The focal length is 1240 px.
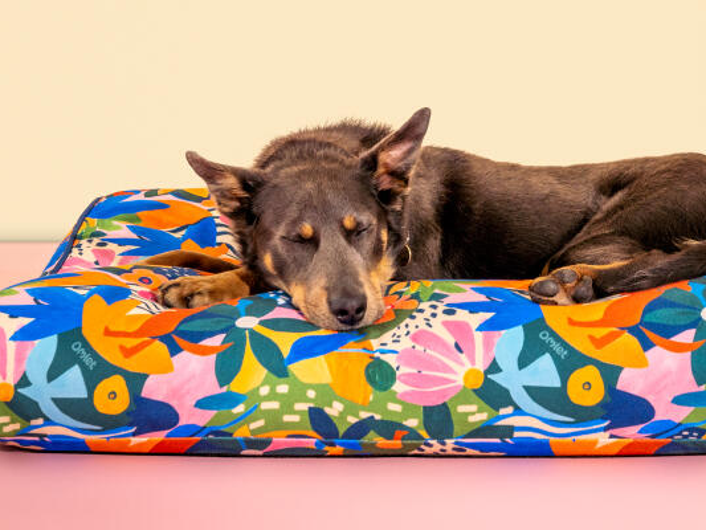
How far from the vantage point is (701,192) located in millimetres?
3902

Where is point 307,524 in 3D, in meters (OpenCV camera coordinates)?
(-0.10, 0.56, 2.69)

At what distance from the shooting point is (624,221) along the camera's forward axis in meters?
3.89

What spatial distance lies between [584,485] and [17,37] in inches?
204

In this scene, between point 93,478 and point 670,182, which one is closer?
point 93,478

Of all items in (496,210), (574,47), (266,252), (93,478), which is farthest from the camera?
(574,47)

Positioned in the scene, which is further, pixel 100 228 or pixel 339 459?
pixel 100 228

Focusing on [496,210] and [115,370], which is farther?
[496,210]

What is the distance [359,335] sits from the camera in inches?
123

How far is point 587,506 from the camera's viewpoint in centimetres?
277

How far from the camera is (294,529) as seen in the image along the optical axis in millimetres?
2661

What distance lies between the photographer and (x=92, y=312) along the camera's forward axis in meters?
3.19

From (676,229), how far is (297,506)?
163 centimetres

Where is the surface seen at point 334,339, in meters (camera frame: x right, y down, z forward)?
(-0.05, 0.19, 3.11)

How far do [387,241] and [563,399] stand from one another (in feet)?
2.87

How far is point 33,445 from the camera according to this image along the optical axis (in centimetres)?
317

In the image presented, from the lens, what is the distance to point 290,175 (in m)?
3.64

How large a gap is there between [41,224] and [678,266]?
16.0 feet

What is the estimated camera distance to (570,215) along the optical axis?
4.22 metres

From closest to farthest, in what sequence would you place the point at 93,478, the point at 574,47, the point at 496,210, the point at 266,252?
the point at 93,478, the point at 266,252, the point at 496,210, the point at 574,47

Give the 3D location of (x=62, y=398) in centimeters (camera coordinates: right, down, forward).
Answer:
(-71, 33, 304)

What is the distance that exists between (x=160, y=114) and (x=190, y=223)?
237 cm

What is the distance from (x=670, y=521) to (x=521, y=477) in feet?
1.37
